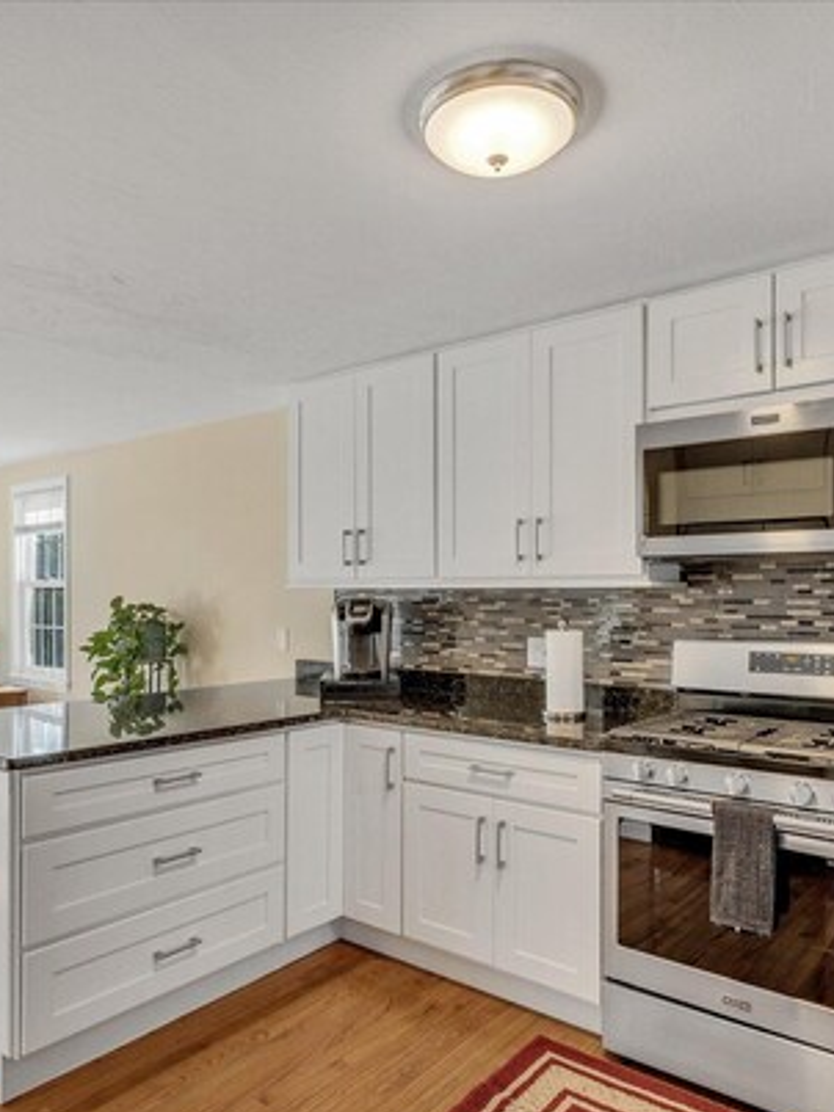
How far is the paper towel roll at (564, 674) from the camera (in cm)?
271.9
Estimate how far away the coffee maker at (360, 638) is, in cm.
345.3
